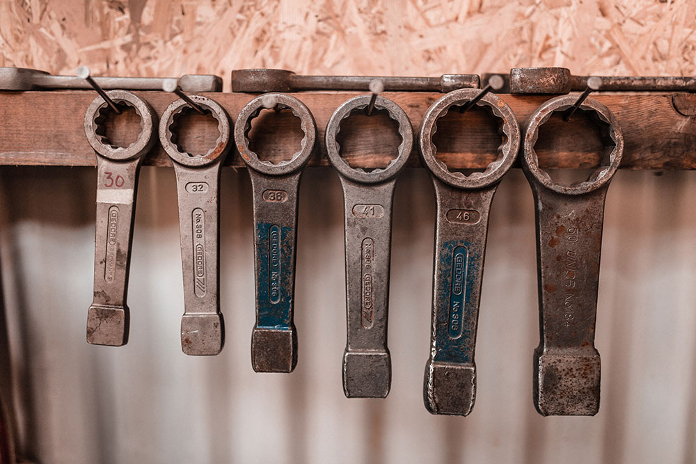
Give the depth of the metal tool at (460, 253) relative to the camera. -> About 37.0 cm.
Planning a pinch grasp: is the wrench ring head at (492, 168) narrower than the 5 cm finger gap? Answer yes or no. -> No
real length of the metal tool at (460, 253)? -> Estimated 24.0 cm.
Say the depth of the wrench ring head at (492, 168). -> The camera is 36.4 cm from the wrench ring head at (492, 168).
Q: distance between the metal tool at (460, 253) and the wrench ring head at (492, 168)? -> My estimate is 6.7 cm.
